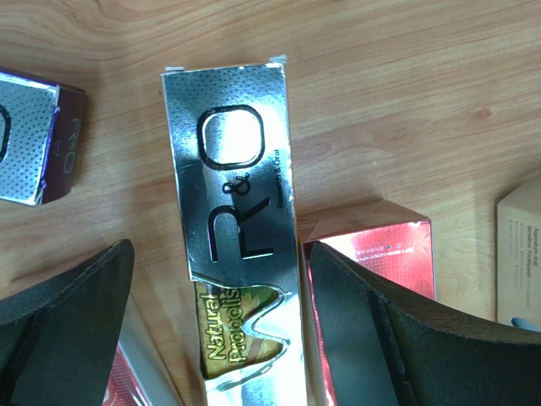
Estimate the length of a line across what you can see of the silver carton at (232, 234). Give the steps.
Physical span ≈ 4.4 cm
Endpoints: (184, 238), (295, 230)
Span in the image = √((295 − 184)² + (238 − 230)²) = 111 px
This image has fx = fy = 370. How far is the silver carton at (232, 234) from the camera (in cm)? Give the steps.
Depth = focal length × physical span ÷ span in the image = 370 × 4.4 ÷ 111 = 14.7 cm
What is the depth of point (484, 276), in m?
0.206
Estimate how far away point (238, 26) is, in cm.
17.0
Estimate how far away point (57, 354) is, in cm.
8.2
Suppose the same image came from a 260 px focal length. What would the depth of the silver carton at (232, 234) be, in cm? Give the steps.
Depth = focal length × physical span ÷ span in the image = 260 × 4.4 ÷ 111 = 10.3 cm
